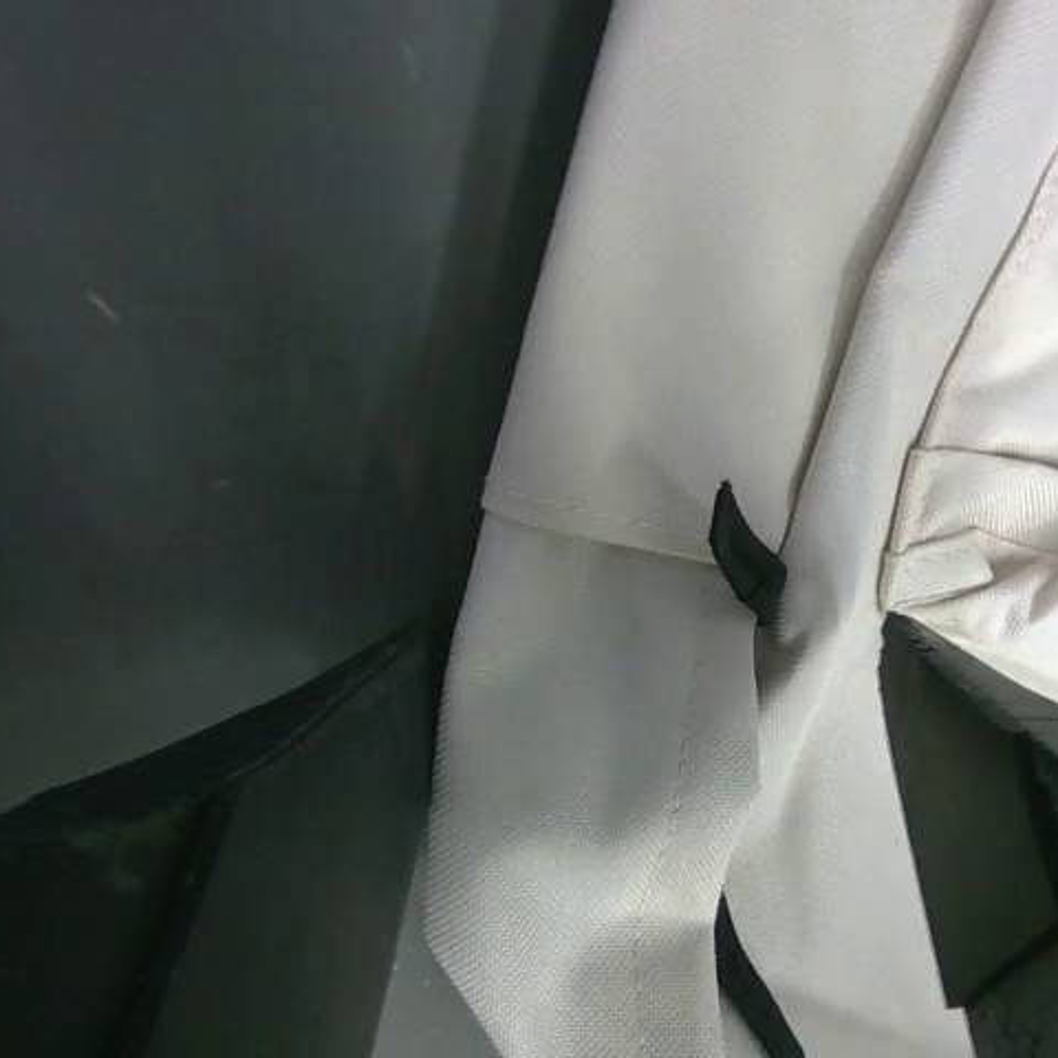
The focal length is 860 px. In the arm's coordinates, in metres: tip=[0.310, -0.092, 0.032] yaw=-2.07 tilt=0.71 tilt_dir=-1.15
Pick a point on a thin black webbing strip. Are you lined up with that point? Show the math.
Thin black webbing strip: pixel (739, 979)
Going straight down, the gripper lands at: (660, 641)
Offset right in the picture: about 0.011 m
Offset up in the picture: about -0.073 m
Picture right, in the arm's axes = (cos(yaw), sin(yaw)) = (cos(-2.07), sin(-2.07)) = (-0.479, -0.878)
Picture up, in the arm's axes = (-sin(yaw), cos(yaw)) = (0.878, -0.479)
Move = offset right * picture right + offset up * picture up = 0.011 * (-0.479, -0.878) + (-0.073) * (0.878, -0.479) = (-0.069, 0.025) m
New position = tip + move = (0.310, -0.092) + (-0.069, 0.025) = (0.241, -0.067) m
Length of the move = sqrt((-0.069)^2 + 0.025^2) = 0.073 m
Lined up (within 0.02 m)? 0.073 >= 0.02, so no
